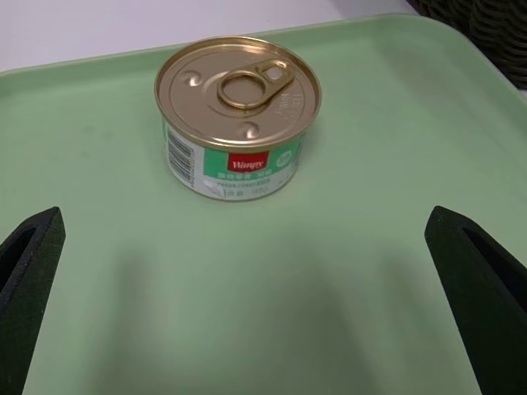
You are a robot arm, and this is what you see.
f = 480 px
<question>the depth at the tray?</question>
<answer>0.166 m</answer>
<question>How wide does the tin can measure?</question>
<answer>0.063 m</answer>
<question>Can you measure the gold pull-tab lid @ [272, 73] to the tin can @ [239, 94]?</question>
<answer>0.018 m</answer>
